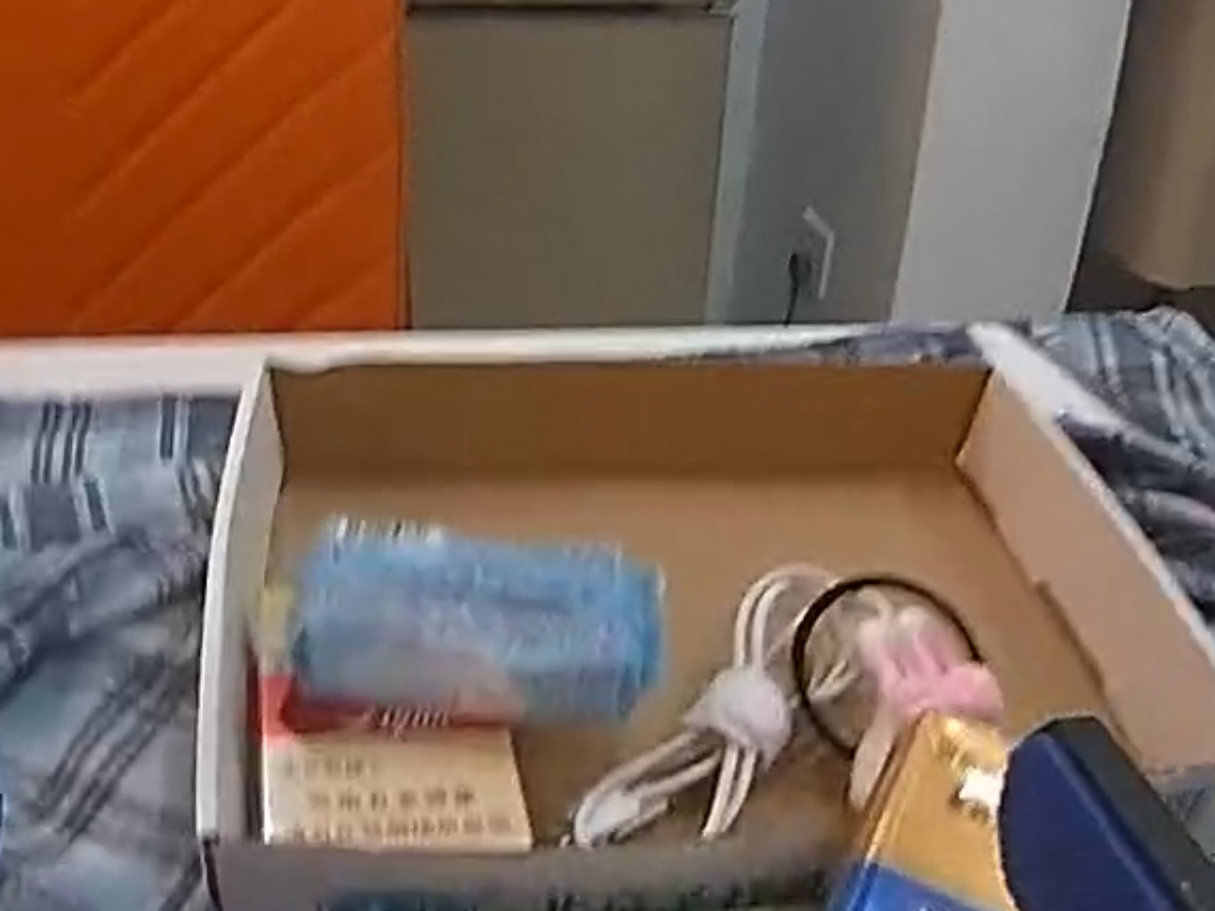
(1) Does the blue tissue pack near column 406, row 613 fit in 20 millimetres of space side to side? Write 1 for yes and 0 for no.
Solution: 0
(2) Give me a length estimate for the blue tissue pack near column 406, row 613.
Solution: 81 millimetres
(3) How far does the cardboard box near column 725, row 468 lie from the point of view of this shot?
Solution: 412 millimetres
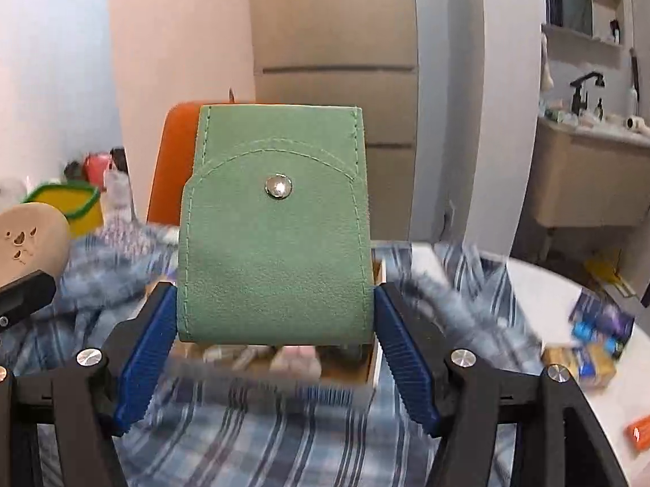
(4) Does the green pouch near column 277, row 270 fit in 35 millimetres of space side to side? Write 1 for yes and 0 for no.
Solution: 0
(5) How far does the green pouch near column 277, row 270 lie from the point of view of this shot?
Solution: 120 millimetres
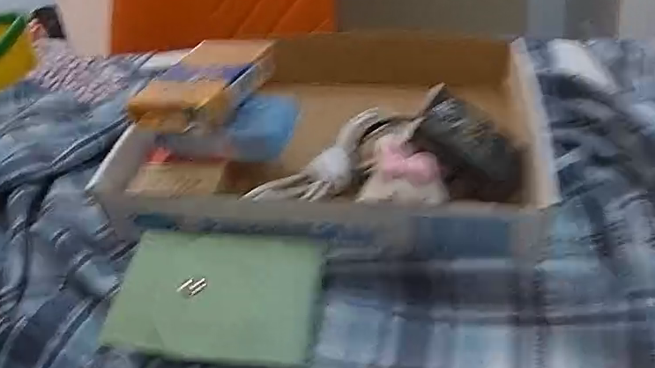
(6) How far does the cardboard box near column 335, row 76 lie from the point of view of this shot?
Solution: 393 millimetres
